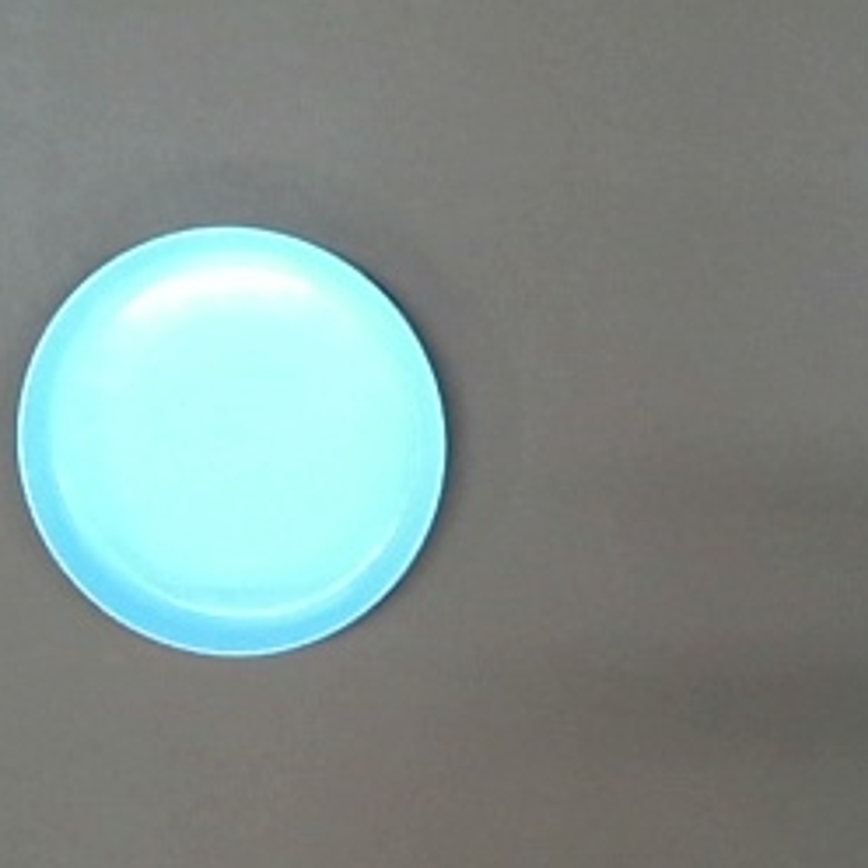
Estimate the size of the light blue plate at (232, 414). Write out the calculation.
True size: about 18.5 cm
Opposite edges: (231, 229), (231, 652)
Size in pixels = 652 - 229 = 423 px
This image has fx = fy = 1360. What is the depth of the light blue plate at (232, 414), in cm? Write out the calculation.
Depth = focal length * true size / size in pixels = 1360 * 18.5 / 423 = 59.5 cm
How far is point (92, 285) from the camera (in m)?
0.578
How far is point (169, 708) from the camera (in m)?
0.628
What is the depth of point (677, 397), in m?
0.599
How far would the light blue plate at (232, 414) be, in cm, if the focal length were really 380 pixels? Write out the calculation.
Depth = focal length * true size / size in pixels = 380 * 18.5 / 423 = 16.6 cm
